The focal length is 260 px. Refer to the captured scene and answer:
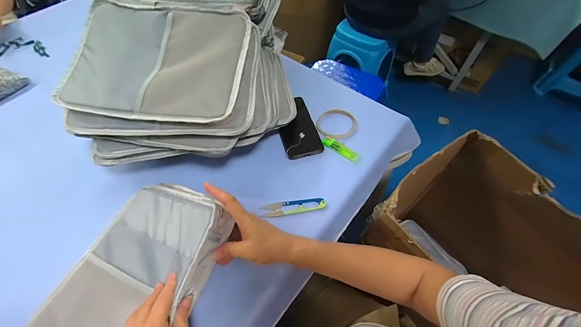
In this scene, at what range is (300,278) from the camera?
42.8cm

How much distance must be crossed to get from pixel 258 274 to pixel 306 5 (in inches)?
66.59

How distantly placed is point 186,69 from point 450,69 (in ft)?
5.602

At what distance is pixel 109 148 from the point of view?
17.22 inches

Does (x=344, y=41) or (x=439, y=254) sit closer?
(x=439, y=254)

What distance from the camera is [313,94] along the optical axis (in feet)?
2.434

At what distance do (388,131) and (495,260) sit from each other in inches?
22.74

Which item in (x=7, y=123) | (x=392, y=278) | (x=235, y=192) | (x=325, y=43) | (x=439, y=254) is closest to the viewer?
(x=392, y=278)

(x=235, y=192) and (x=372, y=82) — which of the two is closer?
(x=235, y=192)

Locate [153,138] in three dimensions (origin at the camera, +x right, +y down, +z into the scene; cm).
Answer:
(-22.9, -4.2, 42.8)

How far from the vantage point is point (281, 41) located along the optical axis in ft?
3.834

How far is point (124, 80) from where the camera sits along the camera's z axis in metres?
0.411

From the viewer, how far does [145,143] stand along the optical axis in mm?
434

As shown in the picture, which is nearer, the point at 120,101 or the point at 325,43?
the point at 120,101

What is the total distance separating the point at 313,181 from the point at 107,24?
0.463m

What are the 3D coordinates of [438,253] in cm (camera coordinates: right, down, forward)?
(53.7, 32.4, 92.4)

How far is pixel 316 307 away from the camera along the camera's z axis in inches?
22.11

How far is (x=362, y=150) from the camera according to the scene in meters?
0.765

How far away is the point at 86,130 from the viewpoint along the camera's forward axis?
0.414 m

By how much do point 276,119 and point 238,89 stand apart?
0.116m

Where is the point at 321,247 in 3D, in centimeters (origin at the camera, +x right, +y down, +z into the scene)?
(4.2, 11.6, 35.5)

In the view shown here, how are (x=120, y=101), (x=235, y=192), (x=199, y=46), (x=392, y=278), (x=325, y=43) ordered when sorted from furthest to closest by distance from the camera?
1. (x=325, y=43)
2. (x=235, y=192)
3. (x=199, y=46)
4. (x=120, y=101)
5. (x=392, y=278)

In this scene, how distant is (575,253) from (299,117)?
75.1 centimetres
